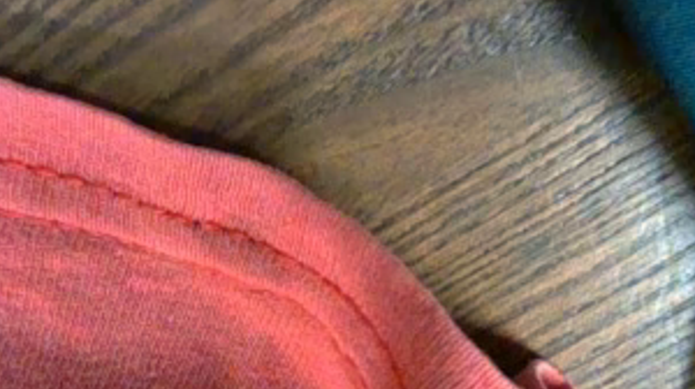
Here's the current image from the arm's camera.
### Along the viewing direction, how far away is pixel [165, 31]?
3.1 inches

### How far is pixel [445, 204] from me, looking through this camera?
3.2 inches

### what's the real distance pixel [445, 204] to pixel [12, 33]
1.9 inches

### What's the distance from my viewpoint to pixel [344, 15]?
3.0 inches

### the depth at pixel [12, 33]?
3.1 inches

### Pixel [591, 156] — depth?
3.1 inches

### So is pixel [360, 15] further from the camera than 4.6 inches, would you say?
No

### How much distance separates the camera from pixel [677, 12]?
2.5 inches

